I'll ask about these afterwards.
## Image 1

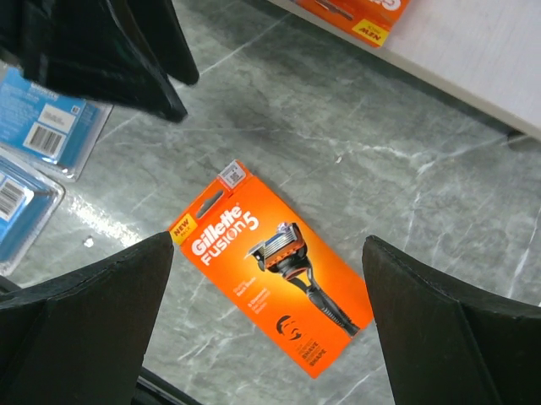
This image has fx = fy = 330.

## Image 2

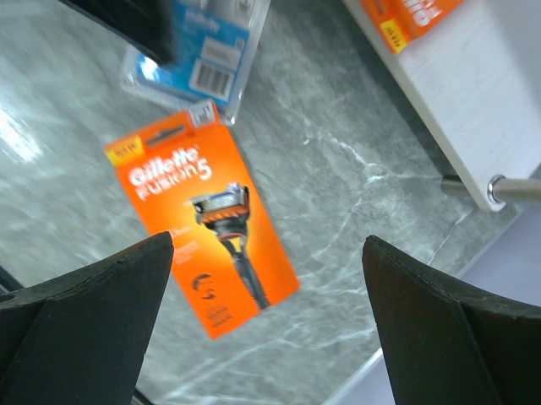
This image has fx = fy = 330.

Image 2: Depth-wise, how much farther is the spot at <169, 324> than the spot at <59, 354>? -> 24.4 centimeters.
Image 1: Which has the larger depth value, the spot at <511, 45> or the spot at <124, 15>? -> The spot at <511, 45>.
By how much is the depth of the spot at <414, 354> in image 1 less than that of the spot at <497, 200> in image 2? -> 25.4 centimeters.
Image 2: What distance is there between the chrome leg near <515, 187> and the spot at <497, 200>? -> 2.6 centimeters.
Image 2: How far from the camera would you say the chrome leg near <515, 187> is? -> 32.3 centimeters.
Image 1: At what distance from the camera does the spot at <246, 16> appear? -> 34.8 centimeters.
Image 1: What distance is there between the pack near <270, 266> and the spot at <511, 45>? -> 29.0 centimeters.
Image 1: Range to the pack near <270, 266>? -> 31.2 centimeters.
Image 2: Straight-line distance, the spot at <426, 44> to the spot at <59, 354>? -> 33.7 centimeters.
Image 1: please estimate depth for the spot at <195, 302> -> 33.0 centimeters.
